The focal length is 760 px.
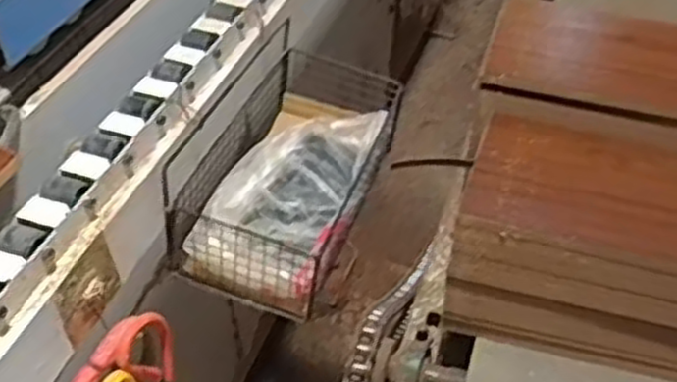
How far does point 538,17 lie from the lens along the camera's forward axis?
0.850 metres

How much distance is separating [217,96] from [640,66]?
426mm

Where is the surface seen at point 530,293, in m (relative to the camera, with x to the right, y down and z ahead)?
(0.172, 0.091, 0.663)

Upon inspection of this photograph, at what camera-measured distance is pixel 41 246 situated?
50.4 centimetres

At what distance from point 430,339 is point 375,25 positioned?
3.316 feet

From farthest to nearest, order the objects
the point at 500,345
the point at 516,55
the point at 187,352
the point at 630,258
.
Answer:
the point at 187,352
the point at 516,55
the point at 500,345
the point at 630,258

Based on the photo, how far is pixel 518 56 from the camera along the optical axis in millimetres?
774

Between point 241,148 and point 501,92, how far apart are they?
1.390 feet

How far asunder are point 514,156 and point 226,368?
73.6 cm

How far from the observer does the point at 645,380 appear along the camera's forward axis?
2.225 ft

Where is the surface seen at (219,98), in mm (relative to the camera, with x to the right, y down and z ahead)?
(-104, -80, 682)

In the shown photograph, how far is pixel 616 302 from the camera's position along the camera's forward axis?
64.1 cm

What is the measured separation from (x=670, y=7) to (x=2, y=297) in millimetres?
1333

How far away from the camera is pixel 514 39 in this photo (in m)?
0.801

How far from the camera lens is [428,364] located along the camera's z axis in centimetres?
76.6

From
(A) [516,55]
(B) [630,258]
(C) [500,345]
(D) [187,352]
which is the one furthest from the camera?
(D) [187,352]

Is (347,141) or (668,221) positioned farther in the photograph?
(347,141)

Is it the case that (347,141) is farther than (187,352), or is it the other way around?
(187,352)

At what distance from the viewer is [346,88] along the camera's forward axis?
83.1cm

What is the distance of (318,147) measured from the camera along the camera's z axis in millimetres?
786

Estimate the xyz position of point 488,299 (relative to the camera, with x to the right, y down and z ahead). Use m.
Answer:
(0.138, 0.099, 0.681)

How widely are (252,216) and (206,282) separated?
0.073 meters

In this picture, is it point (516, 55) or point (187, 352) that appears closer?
point (516, 55)
